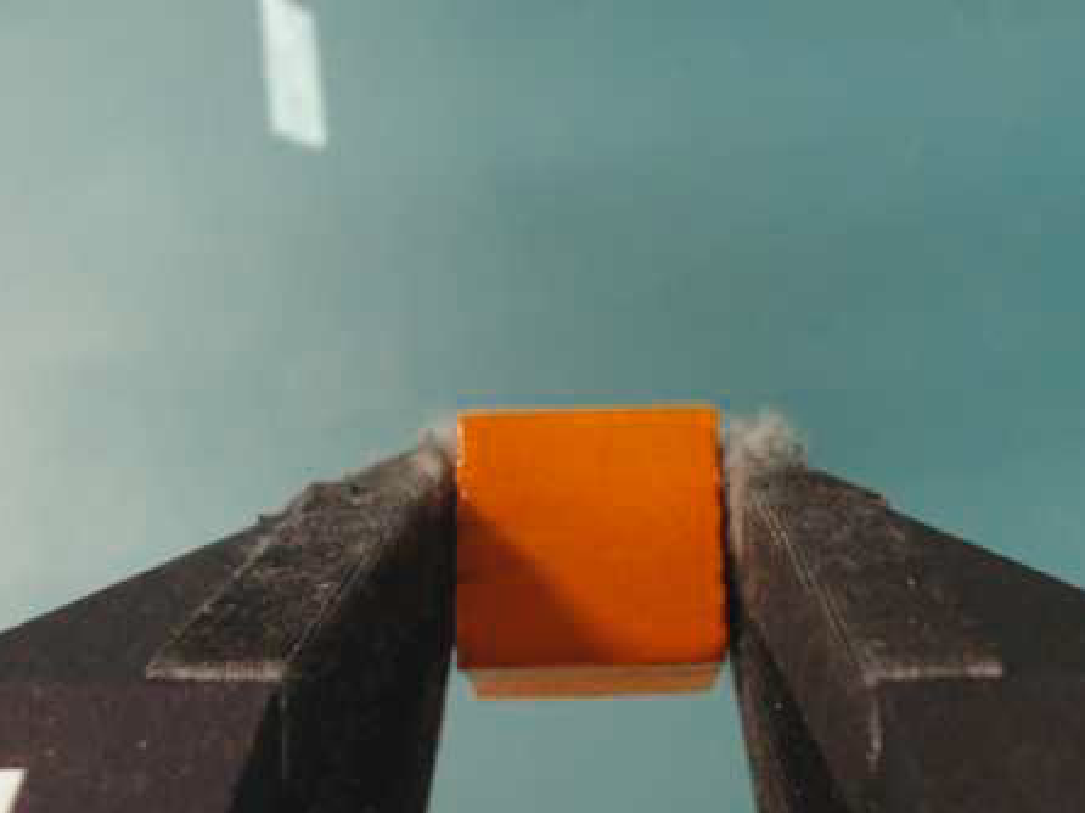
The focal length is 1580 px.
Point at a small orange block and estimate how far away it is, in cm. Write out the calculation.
Location: (589, 509)
Opposite edges: (458, 555), (720, 548)
Size in pixels = √((720 − 458)² + (555 − 548)²) = 262 px
True size ≈ 2.6 cm
Distance from the camera = focal length × true size / size in pixels = 1580 × 2.6 / 262 = 15.7 cm
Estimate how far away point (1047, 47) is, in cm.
34.5
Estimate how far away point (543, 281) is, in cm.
33.7
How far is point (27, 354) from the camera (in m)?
0.343
